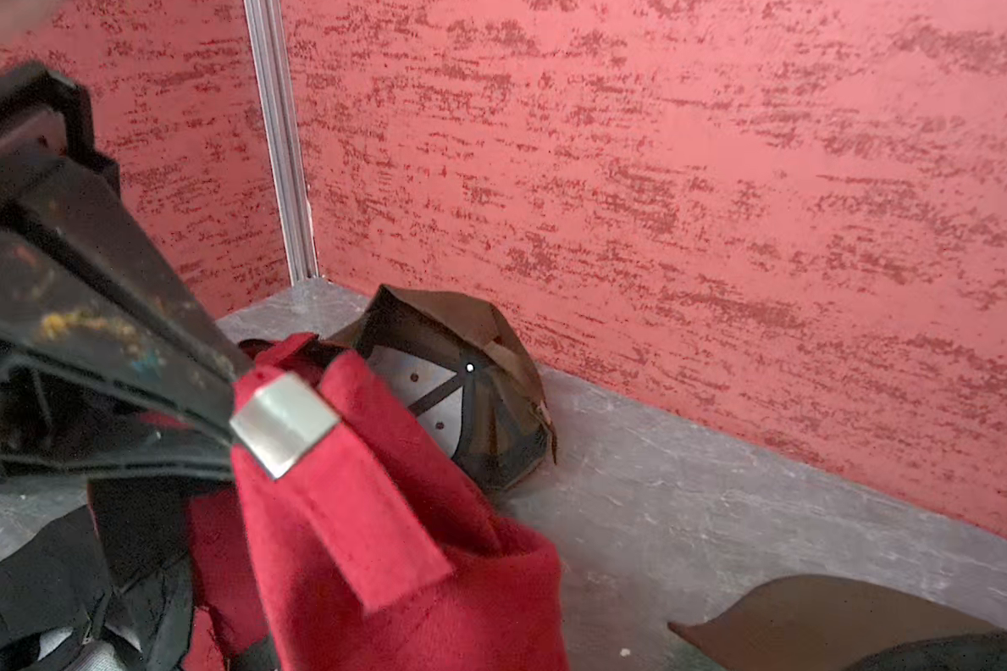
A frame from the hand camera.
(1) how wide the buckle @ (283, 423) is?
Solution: 1.8 cm
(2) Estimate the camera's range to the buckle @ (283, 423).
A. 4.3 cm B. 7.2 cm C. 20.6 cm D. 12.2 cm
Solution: D
